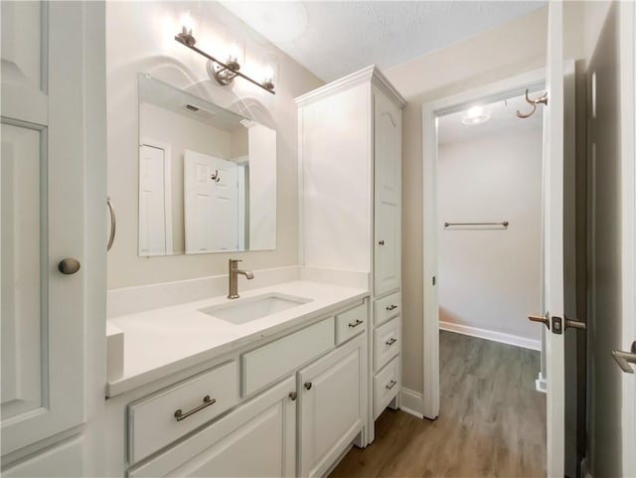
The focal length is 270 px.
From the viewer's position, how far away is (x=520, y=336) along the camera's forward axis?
117 inches

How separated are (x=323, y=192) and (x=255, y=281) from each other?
0.70 metres

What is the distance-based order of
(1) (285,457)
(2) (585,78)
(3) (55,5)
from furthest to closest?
(2) (585,78)
(1) (285,457)
(3) (55,5)

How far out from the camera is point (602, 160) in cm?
103

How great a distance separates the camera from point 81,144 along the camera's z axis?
525 mm

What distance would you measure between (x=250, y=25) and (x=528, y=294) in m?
3.49

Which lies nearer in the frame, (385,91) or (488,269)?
(385,91)

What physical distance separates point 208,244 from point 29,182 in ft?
3.11

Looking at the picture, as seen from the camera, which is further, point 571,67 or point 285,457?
point 571,67

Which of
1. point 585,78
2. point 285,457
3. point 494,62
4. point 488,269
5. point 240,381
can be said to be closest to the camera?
point 240,381

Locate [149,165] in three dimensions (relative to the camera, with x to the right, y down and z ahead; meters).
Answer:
(-0.73, -0.32, 1.18)

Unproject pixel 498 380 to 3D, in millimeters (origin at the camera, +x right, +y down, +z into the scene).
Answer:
(1499, 1173, 2266)

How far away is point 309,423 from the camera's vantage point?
1.15 m

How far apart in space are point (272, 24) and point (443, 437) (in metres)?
2.61

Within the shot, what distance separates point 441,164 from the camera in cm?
349

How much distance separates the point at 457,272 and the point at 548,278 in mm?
2487

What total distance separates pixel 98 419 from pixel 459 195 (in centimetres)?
367

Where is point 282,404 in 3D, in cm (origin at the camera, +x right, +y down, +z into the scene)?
(-13, 63, 103)

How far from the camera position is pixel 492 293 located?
3156 millimetres

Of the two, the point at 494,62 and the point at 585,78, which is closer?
the point at 585,78

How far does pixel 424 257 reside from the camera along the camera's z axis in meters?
1.81

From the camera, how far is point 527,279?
2943 millimetres

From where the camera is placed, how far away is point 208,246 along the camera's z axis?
1408mm
